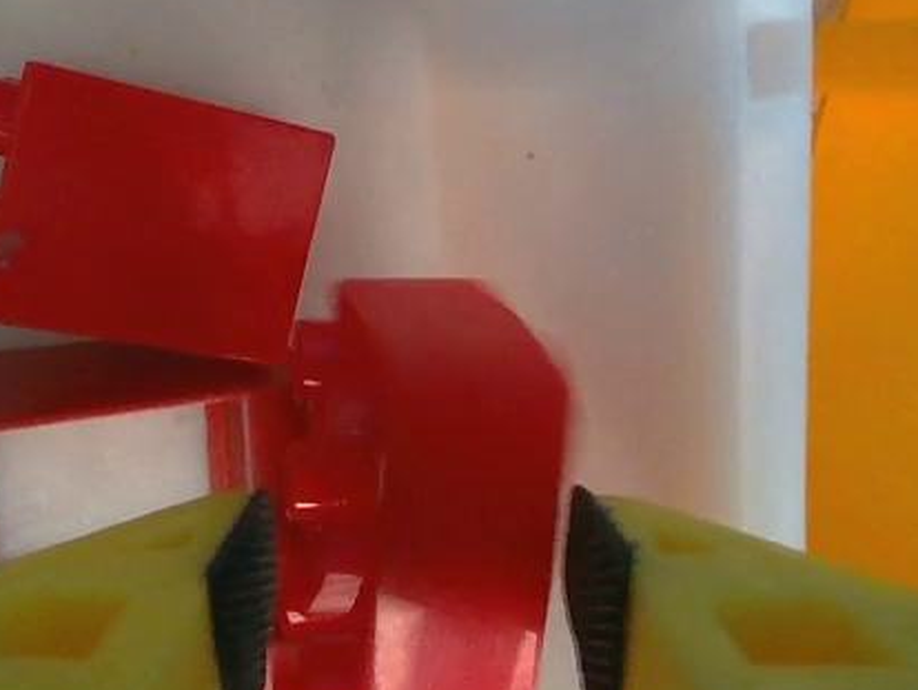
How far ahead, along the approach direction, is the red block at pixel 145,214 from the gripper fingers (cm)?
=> 2.8 cm
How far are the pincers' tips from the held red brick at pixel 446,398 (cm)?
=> 1.6 cm
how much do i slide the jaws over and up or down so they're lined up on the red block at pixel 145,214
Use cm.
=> left: 3.5 cm / up: 2.5 cm
